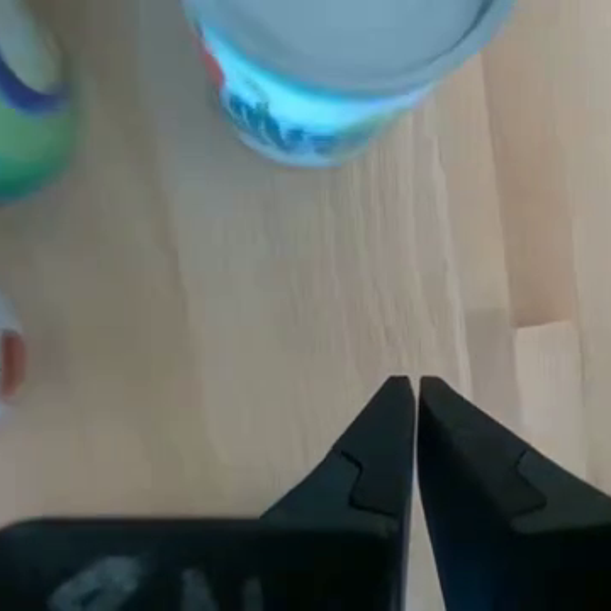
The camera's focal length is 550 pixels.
[request] lateral offset of the can located at (321, 65) from the gripper fingers (mm)? Use signs: + is left.
[reply] 19
[request] What depth would a depth sensor at the camera report for the can located at (321, 65) (mm)?
[reply] 93
